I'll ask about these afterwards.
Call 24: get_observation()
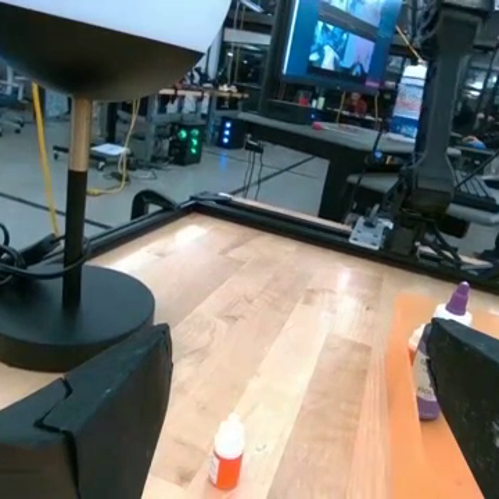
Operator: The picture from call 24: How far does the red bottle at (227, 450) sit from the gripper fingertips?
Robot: 19.4 centimetres
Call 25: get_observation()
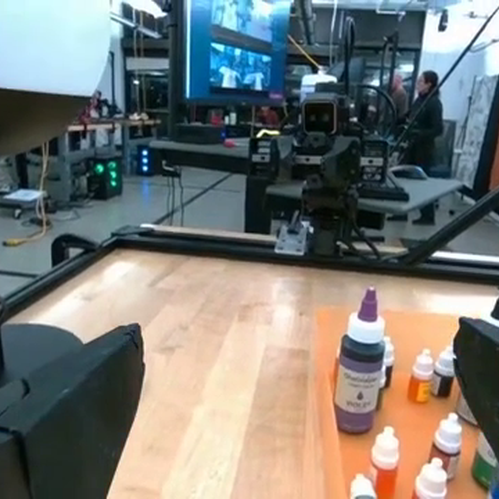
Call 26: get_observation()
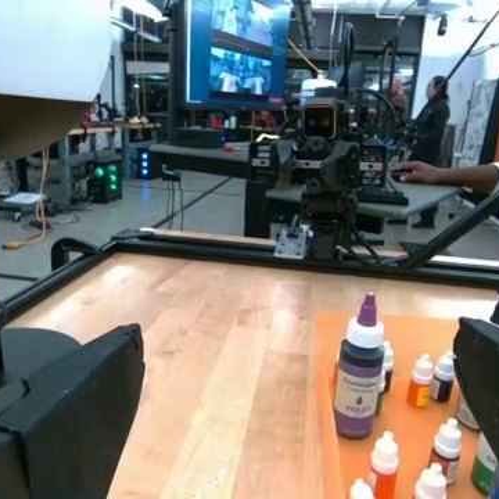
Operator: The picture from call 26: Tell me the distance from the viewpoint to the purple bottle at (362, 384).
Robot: 35.2 centimetres
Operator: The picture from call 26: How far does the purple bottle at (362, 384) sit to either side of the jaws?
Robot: right by 7.4 centimetres
